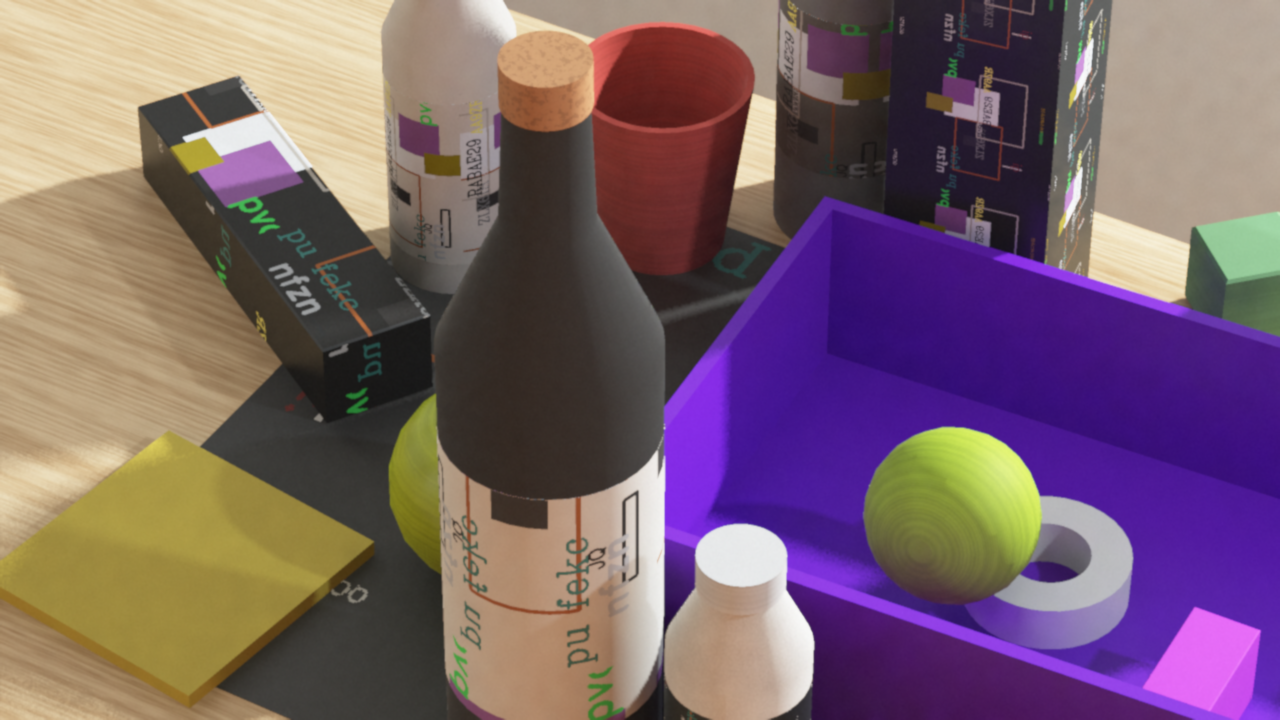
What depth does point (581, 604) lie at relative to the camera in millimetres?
1479

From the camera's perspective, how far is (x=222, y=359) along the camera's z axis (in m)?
1.73

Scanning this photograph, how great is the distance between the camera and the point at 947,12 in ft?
5.32

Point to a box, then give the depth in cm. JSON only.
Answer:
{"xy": [286, 249], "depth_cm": 172.4}

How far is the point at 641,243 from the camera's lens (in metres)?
1.76

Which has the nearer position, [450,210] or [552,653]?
[552,653]

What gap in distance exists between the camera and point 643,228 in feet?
5.75

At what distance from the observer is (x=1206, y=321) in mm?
1634

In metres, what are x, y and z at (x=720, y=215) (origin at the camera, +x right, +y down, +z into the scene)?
(0.032, -0.058, 1.764)

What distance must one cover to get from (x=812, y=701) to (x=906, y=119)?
0.24 m

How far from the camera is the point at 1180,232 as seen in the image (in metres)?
2.23

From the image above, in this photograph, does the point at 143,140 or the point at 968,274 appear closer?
the point at 968,274

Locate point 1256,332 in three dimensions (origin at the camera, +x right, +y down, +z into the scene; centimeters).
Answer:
(22.7, -1.0, 162.9)

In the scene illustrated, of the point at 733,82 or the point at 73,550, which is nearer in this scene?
the point at 73,550

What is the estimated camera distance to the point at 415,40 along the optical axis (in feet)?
5.55

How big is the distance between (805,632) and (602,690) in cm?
7.9

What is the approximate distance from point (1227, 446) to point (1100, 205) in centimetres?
59.8

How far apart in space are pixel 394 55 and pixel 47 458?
203 millimetres
